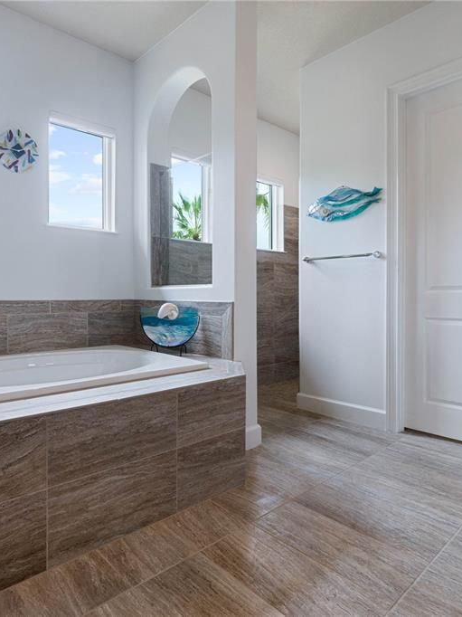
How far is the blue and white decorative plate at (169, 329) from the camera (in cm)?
253.1
